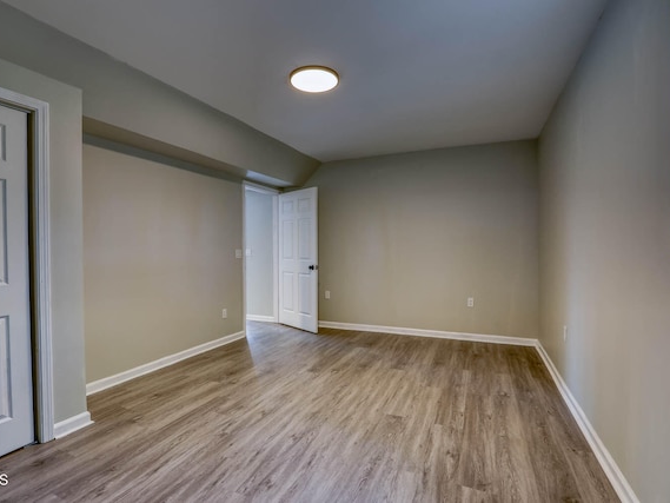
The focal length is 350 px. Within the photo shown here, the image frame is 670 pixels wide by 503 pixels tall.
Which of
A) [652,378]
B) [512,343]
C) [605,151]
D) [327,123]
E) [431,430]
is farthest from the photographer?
[512,343]

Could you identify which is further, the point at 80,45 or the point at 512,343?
the point at 512,343

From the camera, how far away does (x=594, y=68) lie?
2141 millimetres

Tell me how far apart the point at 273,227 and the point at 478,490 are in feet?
14.1

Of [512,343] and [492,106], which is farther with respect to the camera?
[512,343]

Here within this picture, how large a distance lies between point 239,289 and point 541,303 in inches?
141

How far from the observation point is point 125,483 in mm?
1736

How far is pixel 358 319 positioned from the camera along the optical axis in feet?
16.9

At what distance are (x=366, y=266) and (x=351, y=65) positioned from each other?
3.05 meters

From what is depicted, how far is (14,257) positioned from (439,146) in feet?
14.1

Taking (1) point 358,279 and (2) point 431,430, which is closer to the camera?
(2) point 431,430

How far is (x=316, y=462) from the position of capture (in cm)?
195

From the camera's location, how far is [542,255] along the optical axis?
13.1 feet

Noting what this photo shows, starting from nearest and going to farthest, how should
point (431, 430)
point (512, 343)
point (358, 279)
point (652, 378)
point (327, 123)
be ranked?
point (652, 378) → point (431, 430) → point (327, 123) → point (512, 343) → point (358, 279)

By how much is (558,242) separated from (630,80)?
172 cm

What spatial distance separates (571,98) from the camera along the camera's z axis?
8.63 feet

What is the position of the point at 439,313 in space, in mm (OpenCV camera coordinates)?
(1355, 814, 4679)

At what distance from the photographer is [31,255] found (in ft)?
6.71

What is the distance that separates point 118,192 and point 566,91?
3.73 metres

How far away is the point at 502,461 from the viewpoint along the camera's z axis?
1.99 m

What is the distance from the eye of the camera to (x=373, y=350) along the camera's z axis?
4.12 metres

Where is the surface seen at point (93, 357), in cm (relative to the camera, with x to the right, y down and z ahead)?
(-199, 87, 283)

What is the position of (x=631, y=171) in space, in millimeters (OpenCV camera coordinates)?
(1332, -360, 1652)
